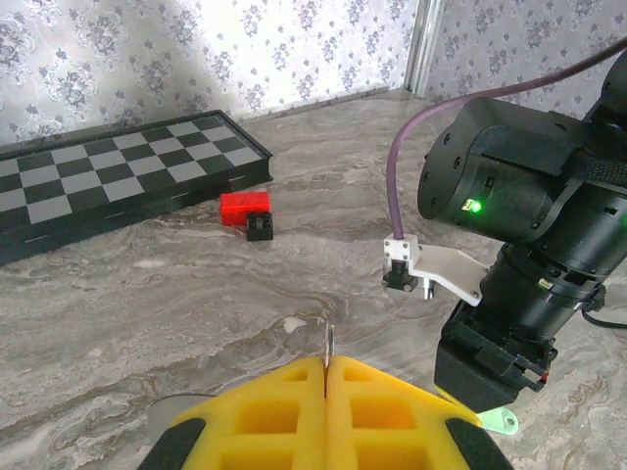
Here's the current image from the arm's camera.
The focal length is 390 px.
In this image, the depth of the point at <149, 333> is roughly 14 inches.
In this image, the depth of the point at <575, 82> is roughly 27 inches.
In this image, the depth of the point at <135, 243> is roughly 18 inches.
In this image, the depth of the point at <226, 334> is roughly 14 inches.
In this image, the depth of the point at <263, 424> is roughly 3 inches.
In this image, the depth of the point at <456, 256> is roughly 11 inches.
